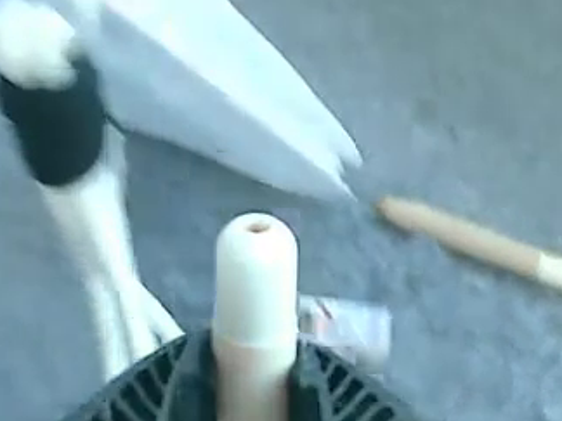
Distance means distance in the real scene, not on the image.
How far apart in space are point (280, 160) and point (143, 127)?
0.201 ft

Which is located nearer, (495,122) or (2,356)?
(2,356)

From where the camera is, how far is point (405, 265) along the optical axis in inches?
11.96

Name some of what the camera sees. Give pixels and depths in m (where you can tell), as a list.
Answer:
- translucent pouch (153, 28)
- slim white pen (254, 347): 0.120 m

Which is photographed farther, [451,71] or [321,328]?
[451,71]

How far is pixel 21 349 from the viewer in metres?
0.286

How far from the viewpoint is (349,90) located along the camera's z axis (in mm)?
352

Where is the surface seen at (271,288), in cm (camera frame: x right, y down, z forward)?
(-0.1, 1.2, 11.7)

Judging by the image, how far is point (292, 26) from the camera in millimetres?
373

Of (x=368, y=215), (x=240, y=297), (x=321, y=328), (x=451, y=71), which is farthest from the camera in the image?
(x=451, y=71)

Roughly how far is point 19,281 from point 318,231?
0.117 m

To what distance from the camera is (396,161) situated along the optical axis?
0.331 meters

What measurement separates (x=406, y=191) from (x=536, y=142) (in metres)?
0.064

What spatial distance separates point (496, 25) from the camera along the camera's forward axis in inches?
14.76

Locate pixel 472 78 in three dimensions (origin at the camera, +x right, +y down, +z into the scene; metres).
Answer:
(0.088, -0.060, 0.357)

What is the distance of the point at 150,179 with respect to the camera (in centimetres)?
32.6

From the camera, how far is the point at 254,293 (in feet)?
0.382

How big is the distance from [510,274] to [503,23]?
13.8 centimetres
